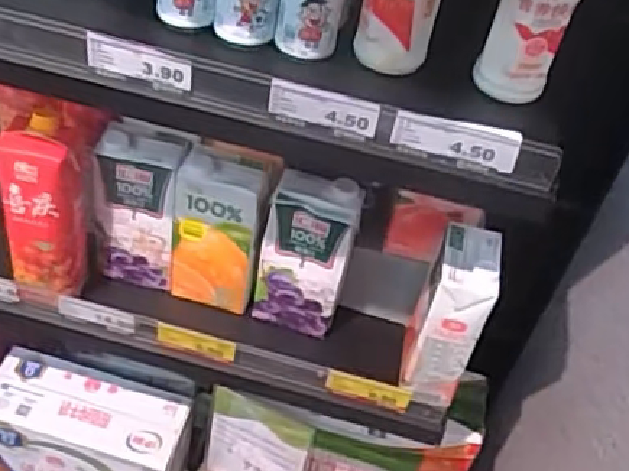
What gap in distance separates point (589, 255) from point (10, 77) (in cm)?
71.9

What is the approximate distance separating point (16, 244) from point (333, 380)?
0.37 m

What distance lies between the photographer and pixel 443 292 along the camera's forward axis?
79.0 cm

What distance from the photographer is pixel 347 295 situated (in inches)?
38.57

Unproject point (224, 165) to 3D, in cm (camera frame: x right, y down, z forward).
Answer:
(-9.3, -7.3, 84.1)

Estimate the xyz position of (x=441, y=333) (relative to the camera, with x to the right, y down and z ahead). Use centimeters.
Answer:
(12.9, 9.9, 82.1)

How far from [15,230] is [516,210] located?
1.664 feet

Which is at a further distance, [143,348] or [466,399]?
[466,399]

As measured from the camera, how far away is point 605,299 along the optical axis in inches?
37.51

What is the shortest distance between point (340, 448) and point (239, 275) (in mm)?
340

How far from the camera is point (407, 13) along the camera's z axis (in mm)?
698

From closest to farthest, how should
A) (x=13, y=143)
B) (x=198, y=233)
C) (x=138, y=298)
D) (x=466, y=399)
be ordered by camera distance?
1. (x=13, y=143)
2. (x=198, y=233)
3. (x=138, y=298)
4. (x=466, y=399)

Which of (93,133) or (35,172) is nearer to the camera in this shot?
(35,172)

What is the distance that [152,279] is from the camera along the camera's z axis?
37.36 inches

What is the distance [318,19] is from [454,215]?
283 mm

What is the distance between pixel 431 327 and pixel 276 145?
0.862 feet

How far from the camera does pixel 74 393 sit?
3.550 feet

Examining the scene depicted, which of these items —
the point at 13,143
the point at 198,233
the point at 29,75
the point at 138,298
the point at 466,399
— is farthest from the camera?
the point at 466,399

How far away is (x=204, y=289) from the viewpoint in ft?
3.09

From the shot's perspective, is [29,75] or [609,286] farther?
[609,286]

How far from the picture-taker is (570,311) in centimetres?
107.3

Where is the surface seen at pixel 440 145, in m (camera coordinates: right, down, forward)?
(0.101, -0.073, 0.654)

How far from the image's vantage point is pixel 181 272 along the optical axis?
36.62 inches
